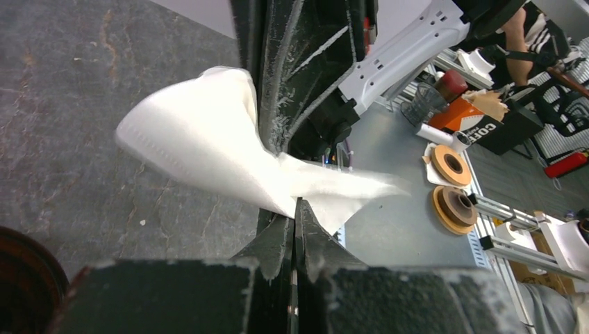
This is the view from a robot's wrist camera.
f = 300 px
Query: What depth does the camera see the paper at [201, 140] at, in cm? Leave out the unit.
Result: 10.5
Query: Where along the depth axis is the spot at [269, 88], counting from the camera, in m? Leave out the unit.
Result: 0.129
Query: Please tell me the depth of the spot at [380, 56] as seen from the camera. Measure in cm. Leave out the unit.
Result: 44.7
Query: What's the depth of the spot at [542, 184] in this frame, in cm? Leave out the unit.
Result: 310.5
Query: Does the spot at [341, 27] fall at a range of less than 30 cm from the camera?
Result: yep
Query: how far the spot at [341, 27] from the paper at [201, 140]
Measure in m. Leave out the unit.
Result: 0.099
